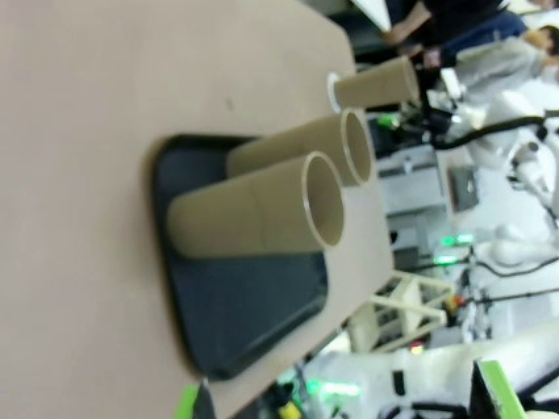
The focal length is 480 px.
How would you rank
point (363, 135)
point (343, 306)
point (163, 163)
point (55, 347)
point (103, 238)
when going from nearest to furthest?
point (55, 347) < point (103, 238) < point (163, 163) < point (363, 135) < point (343, 306)

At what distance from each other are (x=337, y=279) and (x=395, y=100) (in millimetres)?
348

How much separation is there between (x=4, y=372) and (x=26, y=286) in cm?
6.6

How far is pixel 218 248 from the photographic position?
17.44 inches

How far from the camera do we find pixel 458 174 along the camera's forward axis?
209.4cm

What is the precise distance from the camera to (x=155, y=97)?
0.476 metres

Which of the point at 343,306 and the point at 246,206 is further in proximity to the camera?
the point at 343,306

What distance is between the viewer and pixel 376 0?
1449 mm

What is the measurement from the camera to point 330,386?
3.143 ft

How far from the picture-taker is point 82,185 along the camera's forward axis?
381 mm

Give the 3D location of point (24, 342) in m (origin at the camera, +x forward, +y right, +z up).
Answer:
(0.308, -0.188, -0.097)

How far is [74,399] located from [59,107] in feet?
0.784

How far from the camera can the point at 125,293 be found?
40.7cm

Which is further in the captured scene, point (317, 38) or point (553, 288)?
point (553, 288)

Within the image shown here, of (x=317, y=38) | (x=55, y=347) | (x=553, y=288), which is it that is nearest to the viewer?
(x=55, y=347)

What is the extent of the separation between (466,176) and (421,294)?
598mm

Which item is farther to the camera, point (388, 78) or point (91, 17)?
point (388, 78)

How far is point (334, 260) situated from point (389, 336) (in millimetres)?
1712

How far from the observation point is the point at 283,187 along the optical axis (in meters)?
0.390

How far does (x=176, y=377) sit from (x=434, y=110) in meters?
0.794

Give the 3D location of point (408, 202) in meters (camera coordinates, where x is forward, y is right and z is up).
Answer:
(2.827, 0.780, 0.039)

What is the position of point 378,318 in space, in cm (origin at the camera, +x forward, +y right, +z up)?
(244.3, 51.7, -57.8)

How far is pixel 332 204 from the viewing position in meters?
0.452
